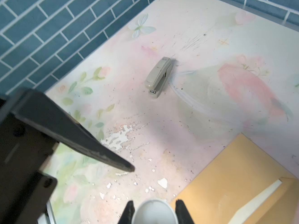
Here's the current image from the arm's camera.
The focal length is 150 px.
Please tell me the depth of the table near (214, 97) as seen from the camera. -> 35.8 cm
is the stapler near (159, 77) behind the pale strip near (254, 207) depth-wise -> yes
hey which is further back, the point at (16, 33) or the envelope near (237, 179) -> the point at (16, 33)
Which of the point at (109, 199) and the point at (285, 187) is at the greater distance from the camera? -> the point at (109, 199)
